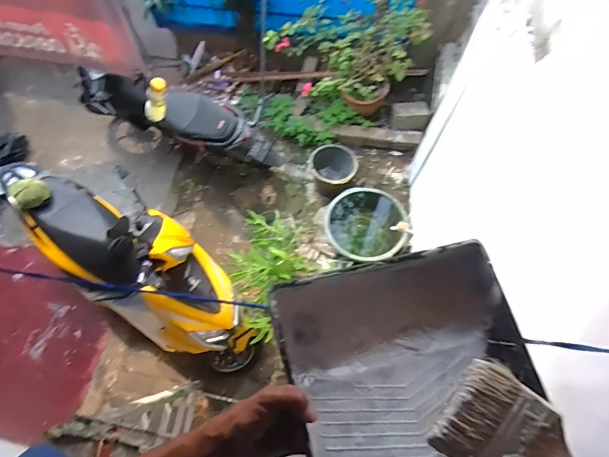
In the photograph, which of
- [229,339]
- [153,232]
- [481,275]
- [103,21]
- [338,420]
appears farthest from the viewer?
[229,339]

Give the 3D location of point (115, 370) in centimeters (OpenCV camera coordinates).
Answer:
(-131.2, 97.9, 249.7)

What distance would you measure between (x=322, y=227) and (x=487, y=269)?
7.837ft

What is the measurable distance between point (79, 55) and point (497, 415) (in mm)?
1381

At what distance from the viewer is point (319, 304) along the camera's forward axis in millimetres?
468

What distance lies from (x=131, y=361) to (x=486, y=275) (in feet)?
8.72

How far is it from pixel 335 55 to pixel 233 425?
8.972 ft

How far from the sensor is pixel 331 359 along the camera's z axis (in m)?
0.47

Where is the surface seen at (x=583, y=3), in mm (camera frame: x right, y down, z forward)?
(1033, -839, 1511)

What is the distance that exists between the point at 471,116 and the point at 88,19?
2.06 metres

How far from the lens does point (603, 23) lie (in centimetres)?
150.5

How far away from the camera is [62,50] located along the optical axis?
3.825 feet

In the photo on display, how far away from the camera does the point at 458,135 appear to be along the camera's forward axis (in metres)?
2.48

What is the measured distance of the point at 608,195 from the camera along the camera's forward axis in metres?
1.78

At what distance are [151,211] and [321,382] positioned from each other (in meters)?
1.72

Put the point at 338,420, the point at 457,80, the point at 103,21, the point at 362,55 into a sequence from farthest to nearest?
the point at 362,55
the point at 457,80
the point at 103,21
the point at 338,420

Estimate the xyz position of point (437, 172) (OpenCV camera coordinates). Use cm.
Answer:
(92.0, -39.3, 274.4)

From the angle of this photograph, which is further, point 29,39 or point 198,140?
point 198,140

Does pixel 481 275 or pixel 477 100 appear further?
pixel 477 100

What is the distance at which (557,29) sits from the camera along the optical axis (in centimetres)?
164.1

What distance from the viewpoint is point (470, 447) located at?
290 millimetres

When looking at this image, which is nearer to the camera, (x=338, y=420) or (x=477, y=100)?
(x=338, y=420)

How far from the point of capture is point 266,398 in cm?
36.5
